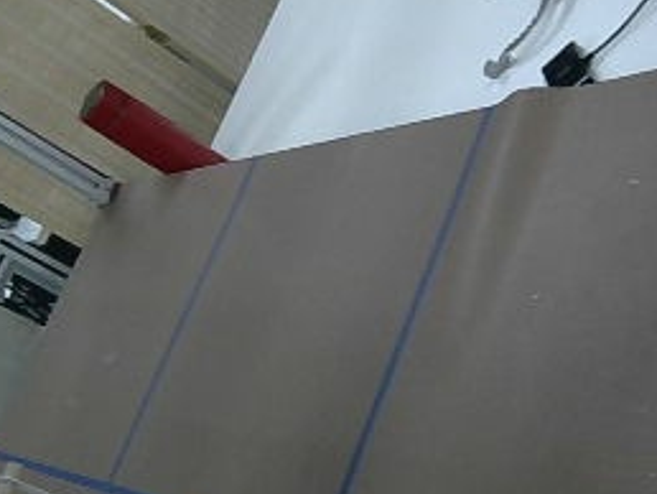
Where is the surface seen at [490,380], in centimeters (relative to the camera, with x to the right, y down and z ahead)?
(11.4, 9.5, 82.5)

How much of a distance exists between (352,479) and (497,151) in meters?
0.290

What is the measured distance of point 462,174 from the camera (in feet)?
3.242

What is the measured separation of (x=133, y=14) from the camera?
7.112 ft

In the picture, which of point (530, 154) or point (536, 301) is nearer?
point (536, 301)

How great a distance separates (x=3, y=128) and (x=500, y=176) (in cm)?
84.4

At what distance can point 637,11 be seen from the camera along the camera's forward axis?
3.562ft

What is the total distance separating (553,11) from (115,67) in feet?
3.478

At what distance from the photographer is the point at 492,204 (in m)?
0.928

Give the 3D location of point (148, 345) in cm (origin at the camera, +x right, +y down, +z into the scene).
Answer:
(-19.9, 10.9, 131.3)

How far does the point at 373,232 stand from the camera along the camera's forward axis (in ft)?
3.457

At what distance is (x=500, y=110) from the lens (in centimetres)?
98.9

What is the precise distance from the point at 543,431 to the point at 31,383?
94.4 centimetres

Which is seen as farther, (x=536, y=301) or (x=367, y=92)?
(x=367, y=92)

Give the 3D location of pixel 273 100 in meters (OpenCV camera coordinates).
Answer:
(-0.076, -0.204, 1.643)

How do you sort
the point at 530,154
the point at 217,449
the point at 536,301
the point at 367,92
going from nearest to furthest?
the point at 536,301
the point at 530,154
the point at 217,449
the point at 367,92

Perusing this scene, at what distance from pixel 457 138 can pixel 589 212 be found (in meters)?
0.214

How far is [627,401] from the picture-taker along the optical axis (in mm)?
713

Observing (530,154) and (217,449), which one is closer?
(530,154)

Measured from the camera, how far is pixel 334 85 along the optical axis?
1.510m

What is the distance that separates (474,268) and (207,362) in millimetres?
377

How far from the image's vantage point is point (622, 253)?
78.4cm

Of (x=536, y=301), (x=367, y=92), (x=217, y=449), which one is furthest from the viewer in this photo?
(x=367, y=92)
